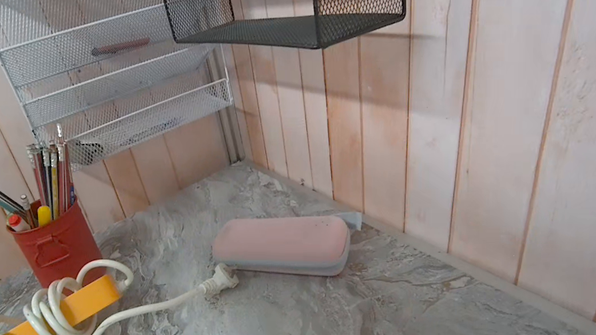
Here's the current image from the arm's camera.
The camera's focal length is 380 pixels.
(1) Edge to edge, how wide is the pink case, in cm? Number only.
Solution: 6.8
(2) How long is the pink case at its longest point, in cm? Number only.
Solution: 17.2
